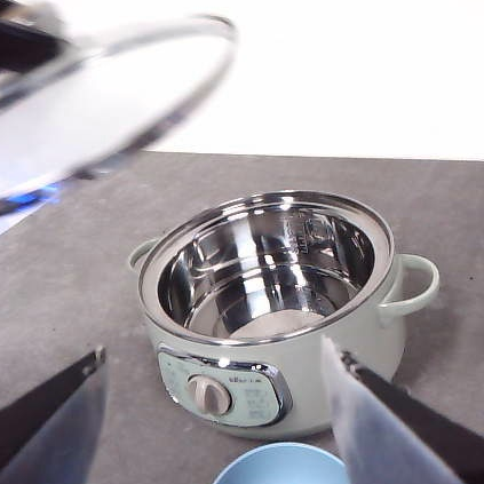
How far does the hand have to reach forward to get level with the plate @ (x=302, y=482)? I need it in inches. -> Around 7.9 in.
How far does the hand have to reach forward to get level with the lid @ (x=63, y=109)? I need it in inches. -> Around 7.5 in.
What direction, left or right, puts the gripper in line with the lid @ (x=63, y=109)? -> Left.
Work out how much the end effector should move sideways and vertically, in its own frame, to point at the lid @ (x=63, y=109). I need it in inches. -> Left 3.5 in, up 1.8 in.
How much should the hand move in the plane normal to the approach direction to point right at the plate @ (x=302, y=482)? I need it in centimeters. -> Right 6.6 cm, down 23.6 cm.
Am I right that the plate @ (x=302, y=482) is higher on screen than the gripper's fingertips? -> No.
